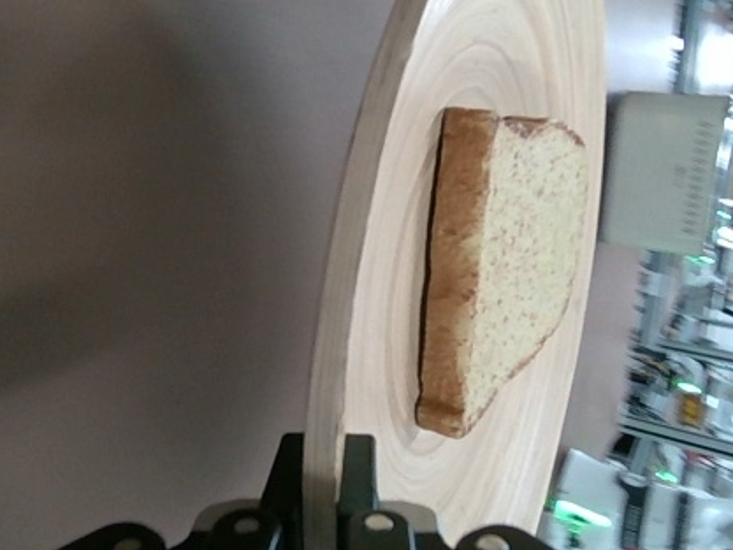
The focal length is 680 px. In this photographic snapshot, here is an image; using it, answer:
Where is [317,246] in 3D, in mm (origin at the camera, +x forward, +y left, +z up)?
(413, 30, 17)

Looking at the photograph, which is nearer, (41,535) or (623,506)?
(41,535)

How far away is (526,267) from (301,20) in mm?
191

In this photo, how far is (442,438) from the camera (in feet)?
0.892

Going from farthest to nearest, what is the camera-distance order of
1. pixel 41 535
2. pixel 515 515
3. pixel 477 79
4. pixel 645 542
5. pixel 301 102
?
1. pixel 645 542
2. pixel 301 102
3. pixel 515 515
4. pixel 41 535
5. pixel 477 79

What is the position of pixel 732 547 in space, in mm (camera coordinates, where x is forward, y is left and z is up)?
(1076, -572, -426)

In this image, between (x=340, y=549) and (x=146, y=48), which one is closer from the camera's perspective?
(x=340, y=549)

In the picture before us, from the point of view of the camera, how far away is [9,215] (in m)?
0.238

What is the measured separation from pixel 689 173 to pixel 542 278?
834 mm

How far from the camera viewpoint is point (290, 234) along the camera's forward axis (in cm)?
38.7

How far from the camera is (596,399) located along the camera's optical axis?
55.83 inches

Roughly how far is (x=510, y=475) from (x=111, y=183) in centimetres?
22.2

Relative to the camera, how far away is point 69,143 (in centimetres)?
25.4

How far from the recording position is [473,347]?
0.786 feet

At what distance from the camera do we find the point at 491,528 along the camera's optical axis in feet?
0.382

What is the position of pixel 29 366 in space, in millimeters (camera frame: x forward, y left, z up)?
(257, 127, -34)

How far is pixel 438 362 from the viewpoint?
0.244 meters

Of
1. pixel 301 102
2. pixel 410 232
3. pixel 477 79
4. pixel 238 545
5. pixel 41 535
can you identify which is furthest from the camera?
pixel 301 102

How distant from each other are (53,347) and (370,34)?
270 millimetres

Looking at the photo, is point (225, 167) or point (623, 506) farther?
point (623, 506)

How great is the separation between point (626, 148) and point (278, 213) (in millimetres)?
815

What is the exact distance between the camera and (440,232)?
0.777 feet

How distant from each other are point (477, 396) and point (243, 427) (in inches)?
6.89
